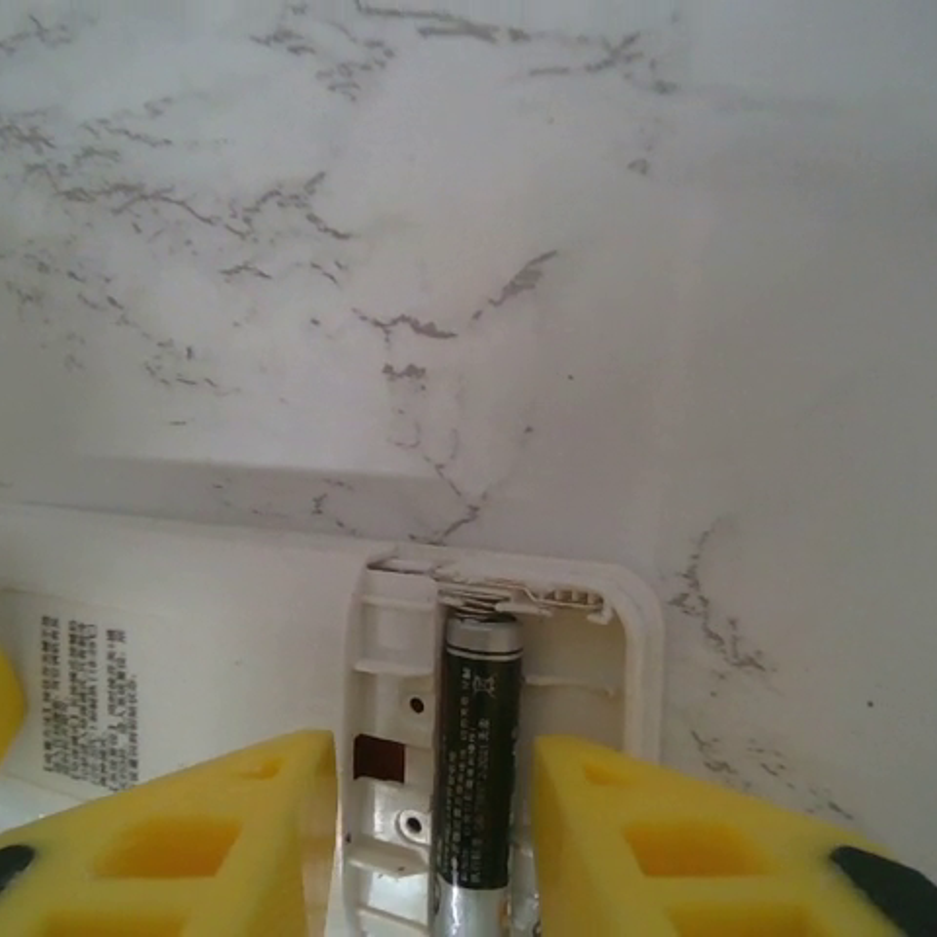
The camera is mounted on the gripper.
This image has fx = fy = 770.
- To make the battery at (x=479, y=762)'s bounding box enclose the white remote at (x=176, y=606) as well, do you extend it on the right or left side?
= left
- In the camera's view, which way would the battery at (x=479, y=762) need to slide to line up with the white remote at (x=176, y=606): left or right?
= left
